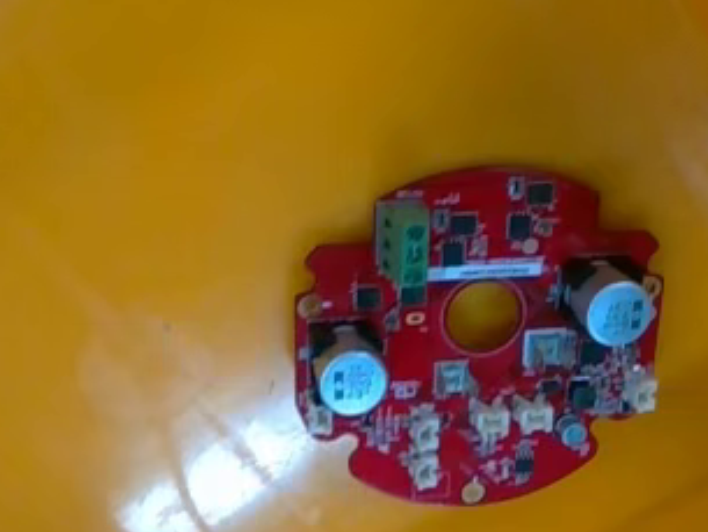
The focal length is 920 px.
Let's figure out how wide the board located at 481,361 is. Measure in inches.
3.6 in
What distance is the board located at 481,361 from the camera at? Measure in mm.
224 mm
